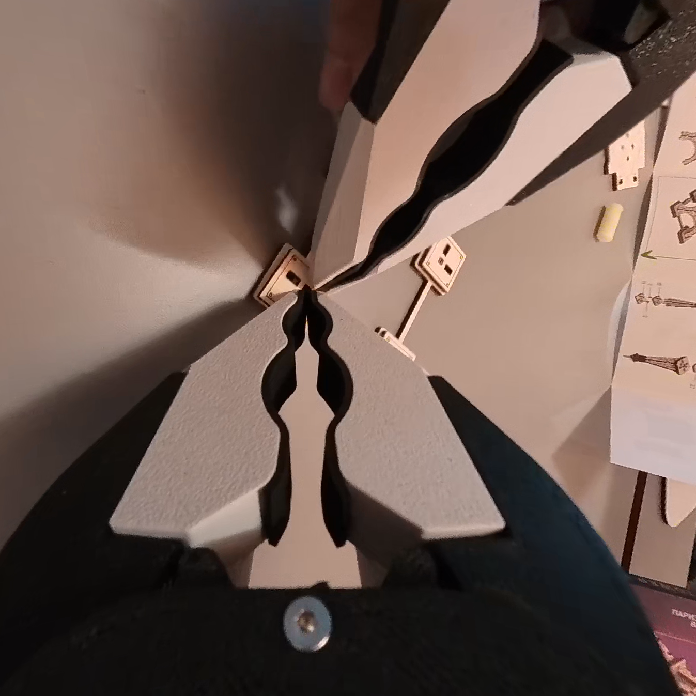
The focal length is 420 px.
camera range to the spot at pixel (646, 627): 0.059 m.
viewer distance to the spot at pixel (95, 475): 0.068 m.
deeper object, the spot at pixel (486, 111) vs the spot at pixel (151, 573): The spot at pixel (486, 111).
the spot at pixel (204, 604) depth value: 0.051 m.
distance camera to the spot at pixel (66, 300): 0.114 m.
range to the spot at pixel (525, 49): 0.097 m.
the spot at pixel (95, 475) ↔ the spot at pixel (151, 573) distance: 0.022 m.
